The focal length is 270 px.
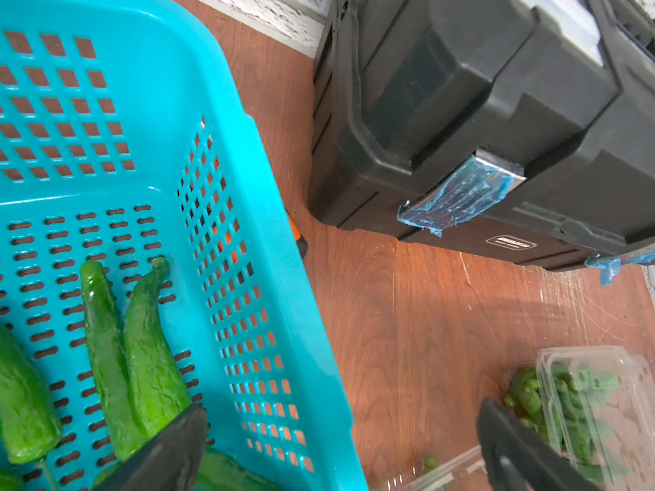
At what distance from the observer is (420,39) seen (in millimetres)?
114

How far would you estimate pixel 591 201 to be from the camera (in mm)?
186

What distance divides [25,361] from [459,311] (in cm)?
32.6

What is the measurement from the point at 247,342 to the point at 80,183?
144mm

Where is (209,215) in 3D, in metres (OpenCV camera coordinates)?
(-0.067, -0.016, 0.162)

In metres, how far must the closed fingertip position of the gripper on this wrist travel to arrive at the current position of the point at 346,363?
0.137

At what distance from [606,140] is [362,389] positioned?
0.221 m

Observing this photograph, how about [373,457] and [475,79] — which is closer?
[475,79]

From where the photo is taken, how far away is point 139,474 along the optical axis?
0.215 ft

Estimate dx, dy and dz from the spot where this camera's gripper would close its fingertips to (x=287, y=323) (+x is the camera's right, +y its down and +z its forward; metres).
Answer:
(-0.022, -0.023, 0.019)

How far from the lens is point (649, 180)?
165mm

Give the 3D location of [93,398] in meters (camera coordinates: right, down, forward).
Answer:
(-0.132, 0.081, 0.163)

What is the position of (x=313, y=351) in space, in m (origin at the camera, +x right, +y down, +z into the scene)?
(-0.005, 0.041, 0.114)

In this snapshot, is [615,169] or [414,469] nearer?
[615,169]

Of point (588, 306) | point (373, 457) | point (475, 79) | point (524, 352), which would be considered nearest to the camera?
point (475, 79)

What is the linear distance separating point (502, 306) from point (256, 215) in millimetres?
314

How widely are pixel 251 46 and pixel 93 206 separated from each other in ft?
0.652

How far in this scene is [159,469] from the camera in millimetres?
70

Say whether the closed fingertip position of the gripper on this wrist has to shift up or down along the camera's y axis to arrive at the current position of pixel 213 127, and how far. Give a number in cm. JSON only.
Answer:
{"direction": "up", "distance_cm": 10.4}

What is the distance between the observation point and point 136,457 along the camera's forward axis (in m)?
0.071

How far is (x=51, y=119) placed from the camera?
14.9 cm

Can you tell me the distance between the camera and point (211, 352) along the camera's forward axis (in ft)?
0.620

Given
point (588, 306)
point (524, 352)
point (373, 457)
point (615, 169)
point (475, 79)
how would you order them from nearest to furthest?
point (475, 79) → point (615, 169) → point (373, 457) → point (524, 352) → point (588, 306)

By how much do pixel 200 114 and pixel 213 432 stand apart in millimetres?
176

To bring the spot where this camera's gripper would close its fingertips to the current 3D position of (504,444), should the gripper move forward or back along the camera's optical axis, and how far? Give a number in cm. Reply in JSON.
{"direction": "back", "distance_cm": 2.0}

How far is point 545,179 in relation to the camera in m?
0.155

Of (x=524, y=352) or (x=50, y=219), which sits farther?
(x=524, y=352)
